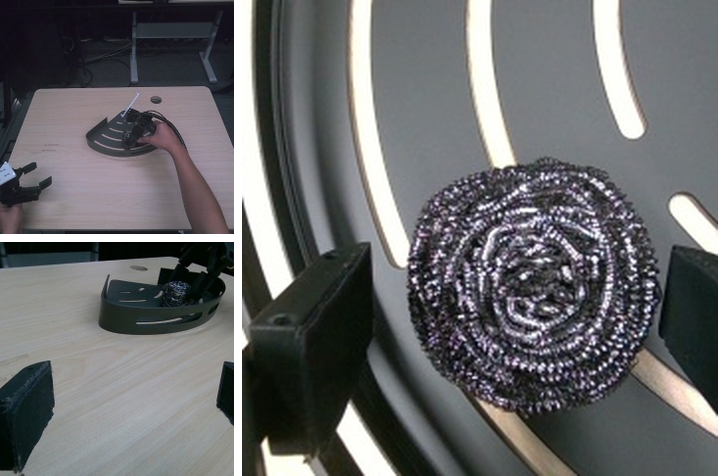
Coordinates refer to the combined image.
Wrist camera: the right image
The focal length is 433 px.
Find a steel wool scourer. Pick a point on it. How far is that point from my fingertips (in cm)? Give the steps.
Where the fingertips would meet: pixel (509, 263), depth ≈ 11.2 cm
Steel wool scourer: pixel (532, 286), depth ≈ 9.2 cm
Forward = object depth − fingertip depth = 9.2 − 11.2 = -2.0 cm
Right of the fingertips ≈ 0.3 cm
Down from the fingertips ≈ 0.4 cm
Distance = √(forward² + right² + down²) = √((-2.0)² + 0.3² + 0.4²) = 2.1 cm
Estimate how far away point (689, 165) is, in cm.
12.9
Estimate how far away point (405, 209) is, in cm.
13.9
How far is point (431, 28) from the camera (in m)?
0.14
